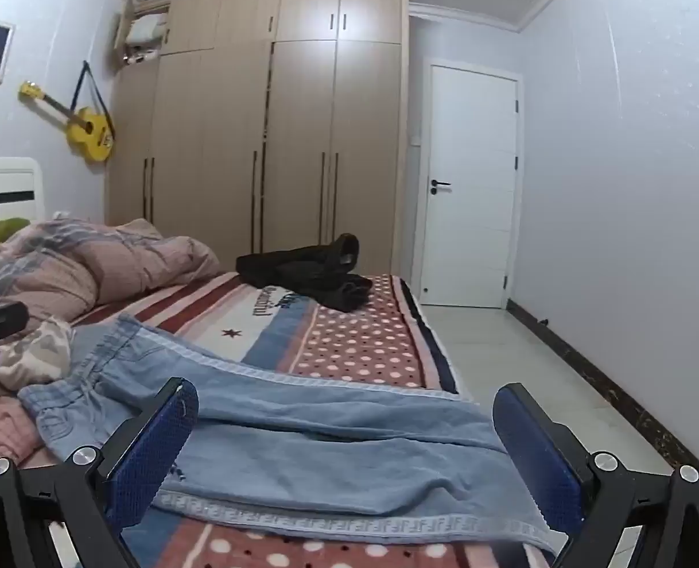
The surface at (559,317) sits 2.0m from the camera.
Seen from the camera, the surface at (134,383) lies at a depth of 0.5m.
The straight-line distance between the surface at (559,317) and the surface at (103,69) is 3.6m.
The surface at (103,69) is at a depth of 1.8m.
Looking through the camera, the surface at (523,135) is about 2.5m away.
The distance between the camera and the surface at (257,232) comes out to 2.1m.
